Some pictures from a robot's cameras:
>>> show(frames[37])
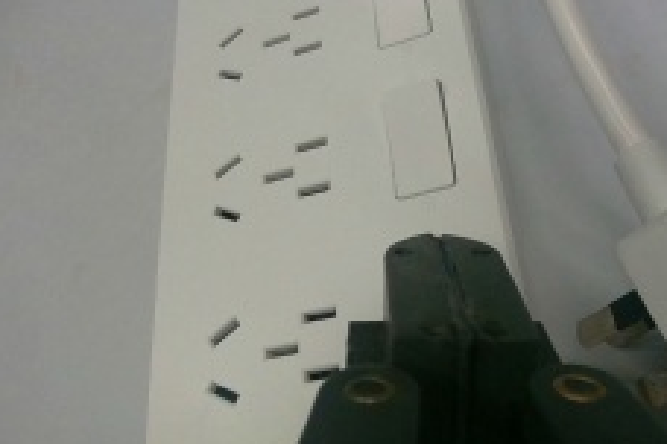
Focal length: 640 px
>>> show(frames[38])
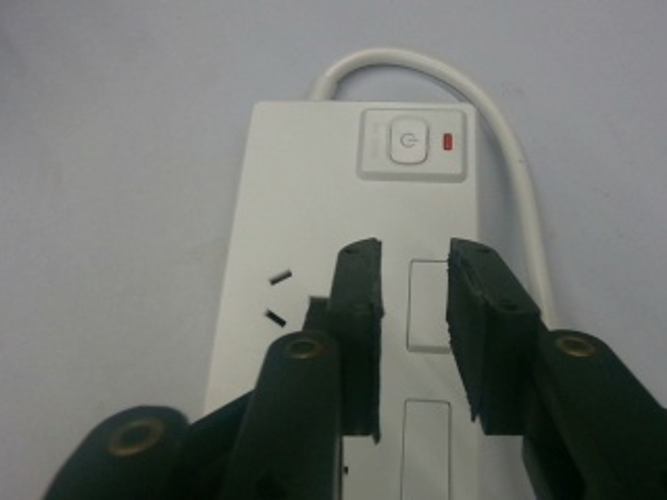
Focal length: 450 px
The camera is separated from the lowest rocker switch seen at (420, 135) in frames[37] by 145mm.
